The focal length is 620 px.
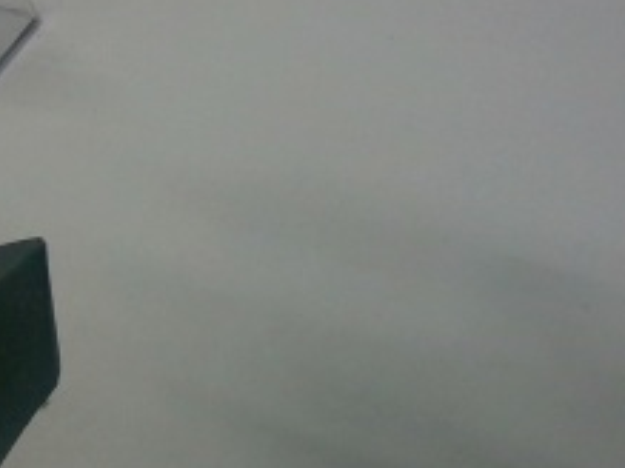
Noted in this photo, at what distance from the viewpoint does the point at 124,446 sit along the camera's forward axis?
0.14m

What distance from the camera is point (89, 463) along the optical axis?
0.14 meters

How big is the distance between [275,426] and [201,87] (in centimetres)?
10.8

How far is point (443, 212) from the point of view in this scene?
6.31 inches

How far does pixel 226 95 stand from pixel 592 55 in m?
0.11

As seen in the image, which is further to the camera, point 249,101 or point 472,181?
point 249,101

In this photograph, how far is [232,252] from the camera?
161mm

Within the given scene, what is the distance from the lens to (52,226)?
0.17 meters

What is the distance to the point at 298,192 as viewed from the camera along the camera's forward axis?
6.63 inches

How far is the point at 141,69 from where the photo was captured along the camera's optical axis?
0.20 m

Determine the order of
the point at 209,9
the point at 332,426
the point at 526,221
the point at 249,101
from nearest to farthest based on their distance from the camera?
the point at 332,426, the point at 526,221, the point at 249,101, the point at 209,9

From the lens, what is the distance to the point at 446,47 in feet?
0.62

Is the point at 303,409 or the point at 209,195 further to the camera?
the point at 209,195

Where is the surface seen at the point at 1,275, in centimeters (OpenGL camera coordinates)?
(-3.8, -0.5, -7.4)

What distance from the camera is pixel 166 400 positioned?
142mm

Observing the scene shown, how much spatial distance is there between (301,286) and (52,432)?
0.07 metres

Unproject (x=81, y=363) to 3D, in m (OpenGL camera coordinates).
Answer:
(-0.056, -0.032, -0.149)

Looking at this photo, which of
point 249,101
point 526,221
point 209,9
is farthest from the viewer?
point 209,9

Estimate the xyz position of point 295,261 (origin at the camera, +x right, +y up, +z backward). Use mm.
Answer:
(-4, -7, -157)

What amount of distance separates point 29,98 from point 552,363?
17.4 centimetres

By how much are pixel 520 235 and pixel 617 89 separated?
56 mm

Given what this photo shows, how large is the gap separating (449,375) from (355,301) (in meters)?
0.03

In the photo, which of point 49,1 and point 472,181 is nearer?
point 472,181
